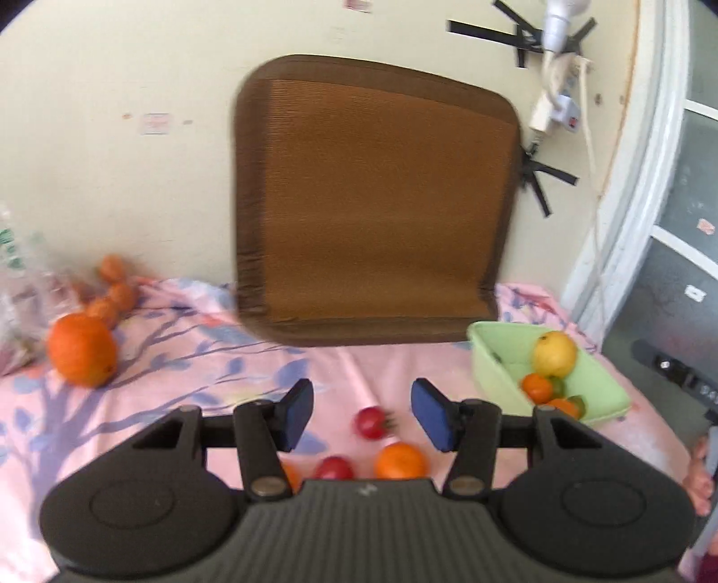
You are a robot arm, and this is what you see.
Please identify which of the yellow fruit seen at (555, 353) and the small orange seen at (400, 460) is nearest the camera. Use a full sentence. Of the yellow fruit seen at (555, 353) and the small orange seen at (400, 460), the camera is closer to the small orange.
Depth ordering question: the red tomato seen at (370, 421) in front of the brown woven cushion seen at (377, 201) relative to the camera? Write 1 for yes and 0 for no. 1
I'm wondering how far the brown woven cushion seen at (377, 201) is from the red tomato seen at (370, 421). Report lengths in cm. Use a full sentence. A string stretched from the red tomato seen at (370, 421) to the brown woven cushion seen at (377, 201) would measure 26 cm.
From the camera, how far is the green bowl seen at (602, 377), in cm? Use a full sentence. The camera is separated from the green bowl seen at (602, 377) by 33 cm.
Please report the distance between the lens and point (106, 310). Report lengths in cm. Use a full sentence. Point (106, 310) appears at a camera distance of 29 cm.
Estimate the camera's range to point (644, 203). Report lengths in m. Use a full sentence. Point (644, 203) appears at a camera distance of 0.45 m.
